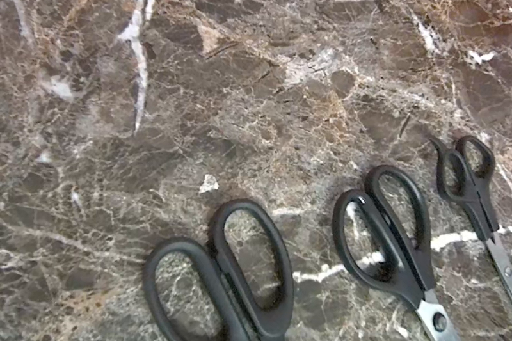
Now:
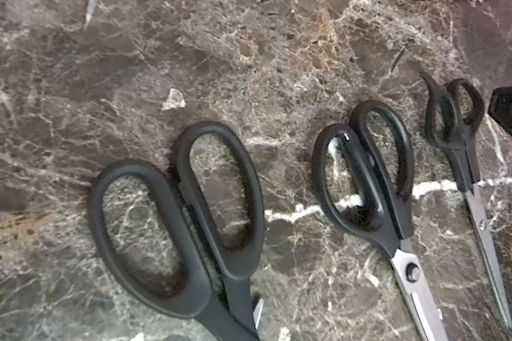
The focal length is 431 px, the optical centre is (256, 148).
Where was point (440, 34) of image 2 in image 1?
[443, 98]
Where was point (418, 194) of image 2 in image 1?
[438, 246]
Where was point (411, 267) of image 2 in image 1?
[437, 316]
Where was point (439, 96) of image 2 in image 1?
[448, 154]
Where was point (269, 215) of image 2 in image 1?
[297, 276]
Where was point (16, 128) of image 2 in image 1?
[85, 220]
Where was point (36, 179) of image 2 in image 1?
[102, 260]
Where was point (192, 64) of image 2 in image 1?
[222, 152]
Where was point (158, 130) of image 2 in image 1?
[197, 211]
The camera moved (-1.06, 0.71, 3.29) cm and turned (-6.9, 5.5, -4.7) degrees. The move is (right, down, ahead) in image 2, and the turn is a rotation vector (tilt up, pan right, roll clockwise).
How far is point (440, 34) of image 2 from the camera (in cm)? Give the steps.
Match in image 1: (443, 98)
Lens distortion: small, but non-square pixels can throw off triangulation
Depth: about 25.8 cm
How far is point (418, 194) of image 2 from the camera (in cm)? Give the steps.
Match in image 1: (438, 246)
Lens distortion: small, but non-square pixels can throw off triangulation
Depth: about 24.5 cm
